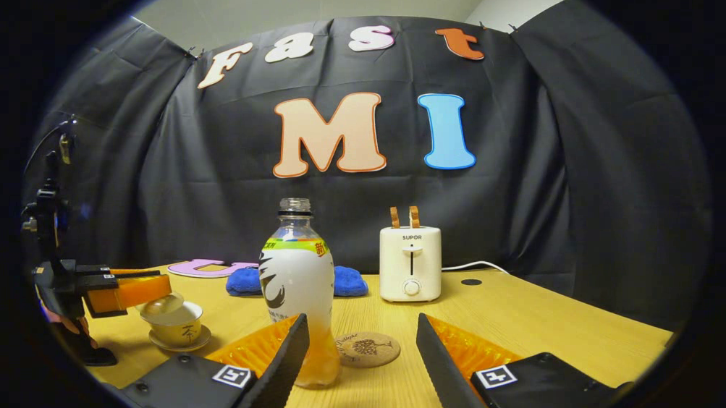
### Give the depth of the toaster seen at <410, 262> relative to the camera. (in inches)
Somewhere near 17.4 in.

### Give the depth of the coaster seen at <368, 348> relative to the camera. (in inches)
Somewhere near 10.1 in.

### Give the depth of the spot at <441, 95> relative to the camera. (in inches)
Somewhere near 28.6 in.

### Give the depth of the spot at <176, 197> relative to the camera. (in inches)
Somewhere near 32.2 in.

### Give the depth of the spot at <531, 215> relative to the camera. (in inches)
Somewhere near 25.6 in.

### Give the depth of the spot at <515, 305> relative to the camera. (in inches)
Somewhere near 13.9 in.

